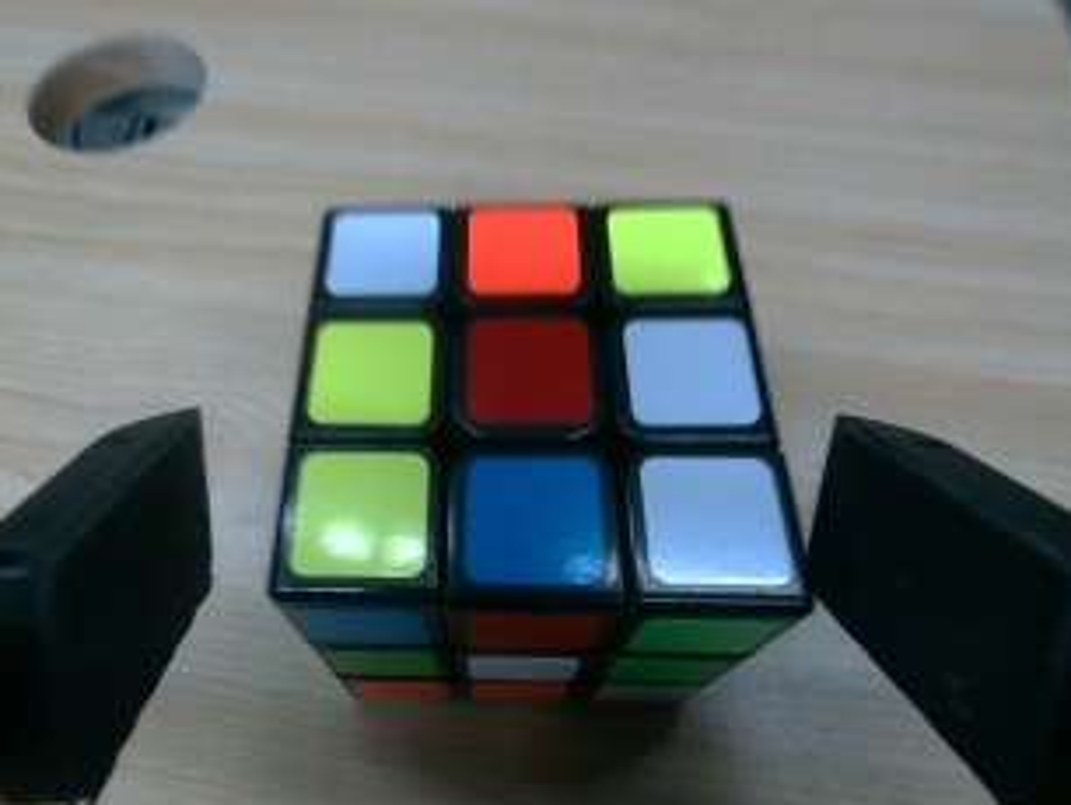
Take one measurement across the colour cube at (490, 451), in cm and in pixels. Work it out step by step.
True size: about 5.4 cm
Edges: (292, 451), (775, 451)
Apparent size = 775 - 292 = 483 px
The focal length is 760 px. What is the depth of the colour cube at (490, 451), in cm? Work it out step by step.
Depth = focal length * true size / apparent size = 760 * 5.4 / 483 = 8.5 cm
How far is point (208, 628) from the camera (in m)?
0.134
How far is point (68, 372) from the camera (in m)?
0.163
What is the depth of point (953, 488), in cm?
7.3
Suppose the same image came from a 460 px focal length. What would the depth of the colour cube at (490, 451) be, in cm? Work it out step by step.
Depth = focal length * true size / apparent size = 460 * 5.4 / 483 = 5.1 cm
